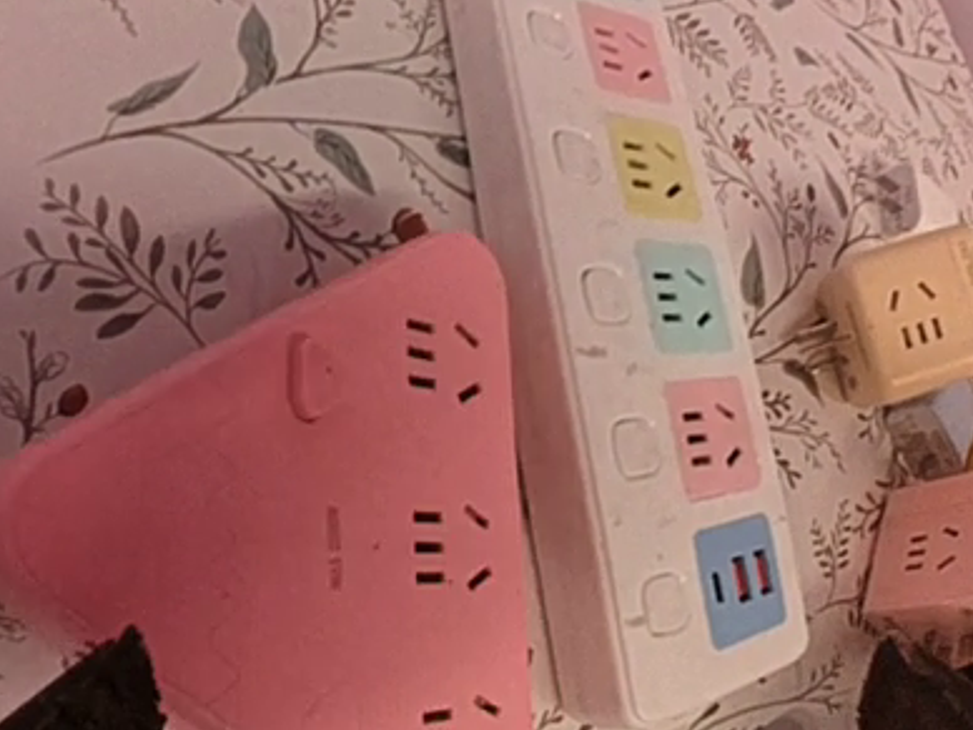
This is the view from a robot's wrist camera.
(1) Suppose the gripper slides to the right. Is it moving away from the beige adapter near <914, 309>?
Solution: No.
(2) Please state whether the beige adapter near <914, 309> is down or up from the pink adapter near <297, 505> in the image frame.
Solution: up
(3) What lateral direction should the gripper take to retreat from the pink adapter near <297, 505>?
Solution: right
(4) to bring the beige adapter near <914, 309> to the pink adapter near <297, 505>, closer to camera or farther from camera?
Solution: closer
